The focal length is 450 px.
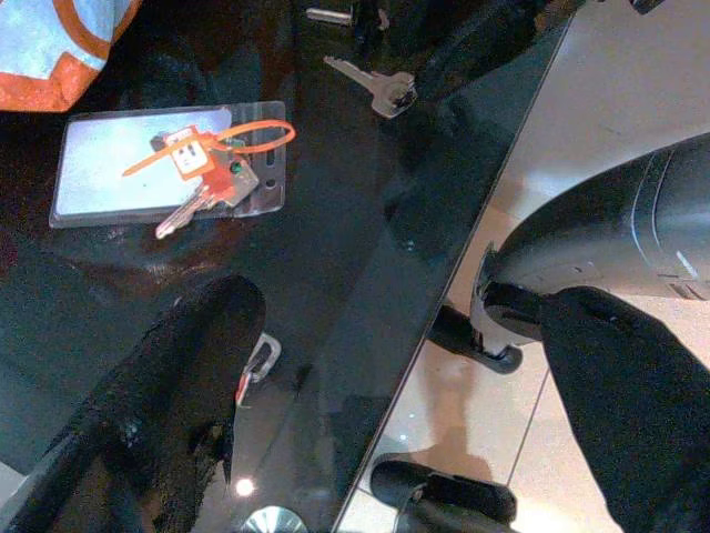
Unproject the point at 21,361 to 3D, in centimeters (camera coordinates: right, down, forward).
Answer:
(-14.7, 4.1, 19.5)

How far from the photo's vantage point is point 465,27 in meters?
0.161

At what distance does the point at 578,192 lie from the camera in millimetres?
333

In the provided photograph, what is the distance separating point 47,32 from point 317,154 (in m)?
0.129

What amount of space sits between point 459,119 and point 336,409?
6.14 inches

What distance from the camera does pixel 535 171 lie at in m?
0.759

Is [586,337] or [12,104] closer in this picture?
[586,337]

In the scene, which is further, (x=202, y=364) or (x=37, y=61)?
(x=37, y=61)

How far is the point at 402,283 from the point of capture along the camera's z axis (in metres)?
0.209

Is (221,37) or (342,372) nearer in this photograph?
(342,372)

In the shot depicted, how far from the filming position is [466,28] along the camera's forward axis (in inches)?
6.30

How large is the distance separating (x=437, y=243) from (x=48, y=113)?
0.676 feet

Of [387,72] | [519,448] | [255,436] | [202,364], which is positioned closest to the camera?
[202,364]

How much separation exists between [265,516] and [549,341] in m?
0.142

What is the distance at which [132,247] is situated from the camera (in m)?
0.208

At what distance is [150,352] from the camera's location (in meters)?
0.067

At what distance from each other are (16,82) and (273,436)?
0.193 meters

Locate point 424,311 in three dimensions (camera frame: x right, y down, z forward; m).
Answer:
(0.030, 0.020, 0.207)

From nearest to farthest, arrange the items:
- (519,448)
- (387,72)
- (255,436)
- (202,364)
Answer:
(202,364) → (255,436) → (387,72) → (519,448)

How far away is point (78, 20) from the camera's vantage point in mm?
203

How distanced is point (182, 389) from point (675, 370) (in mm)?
74

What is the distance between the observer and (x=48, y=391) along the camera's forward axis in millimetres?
191

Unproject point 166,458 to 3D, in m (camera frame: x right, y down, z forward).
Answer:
(-0.027, 0.026, 0.062)
